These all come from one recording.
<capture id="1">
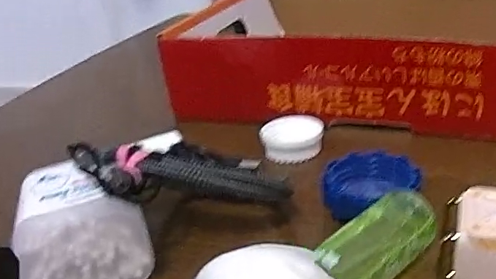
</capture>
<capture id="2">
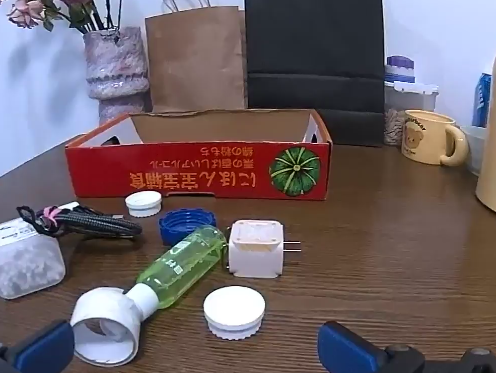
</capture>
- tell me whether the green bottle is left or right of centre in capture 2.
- left
